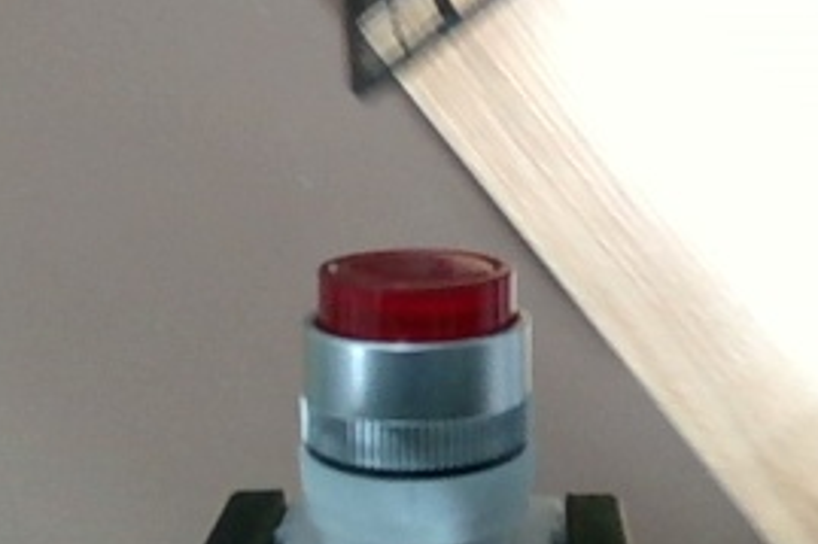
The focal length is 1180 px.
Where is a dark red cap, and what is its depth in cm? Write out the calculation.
Pixel: (415, 296)
Edges: (320, 296), (512, 296)
Apparent span = 512 - 320 = 192 px
True span ~ 2.4 cm
Depth = focal length * true span / apparent span = 1180 * 2.4 / 192 = 14.8 cm
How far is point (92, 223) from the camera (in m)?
0.546
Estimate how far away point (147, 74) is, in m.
0.526
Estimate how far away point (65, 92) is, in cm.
52.4
